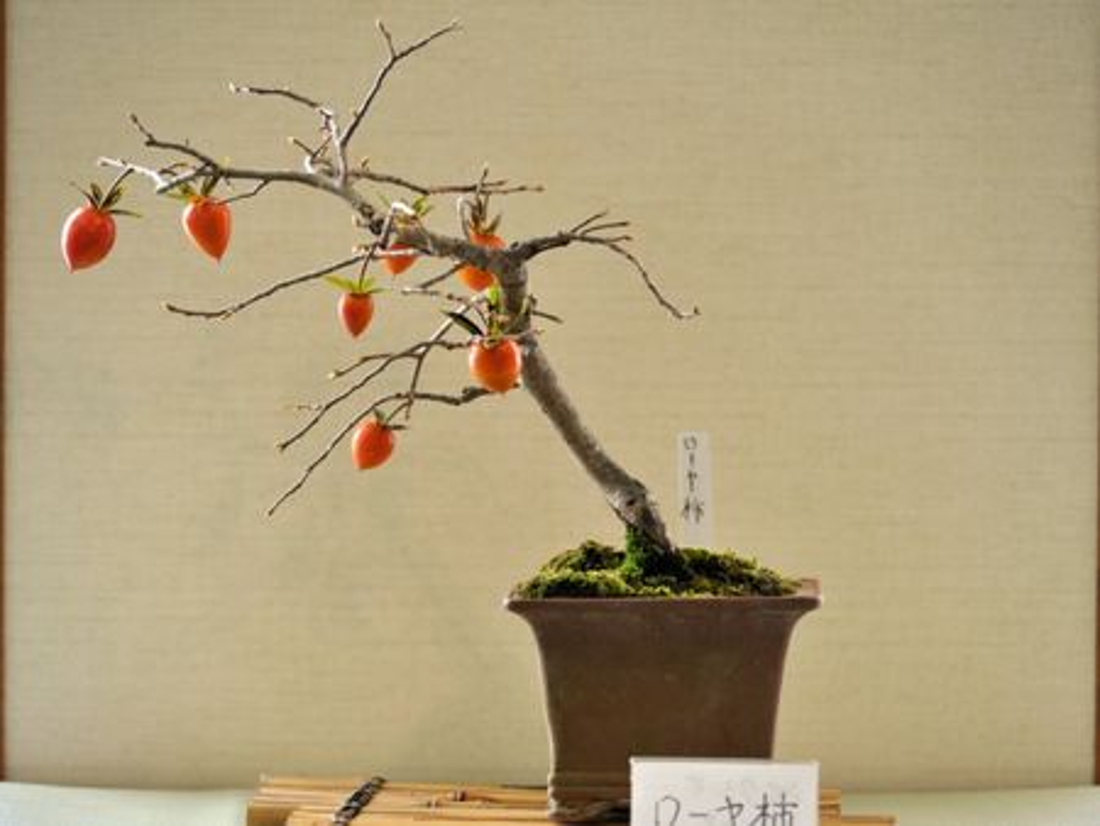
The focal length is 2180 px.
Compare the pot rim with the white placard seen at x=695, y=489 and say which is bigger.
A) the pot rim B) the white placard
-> A) the pot rim
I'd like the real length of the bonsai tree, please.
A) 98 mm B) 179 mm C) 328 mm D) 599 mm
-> C) 328 mm
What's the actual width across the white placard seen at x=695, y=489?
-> 14 mm
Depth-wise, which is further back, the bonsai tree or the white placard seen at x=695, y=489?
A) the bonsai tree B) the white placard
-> B) the white placard
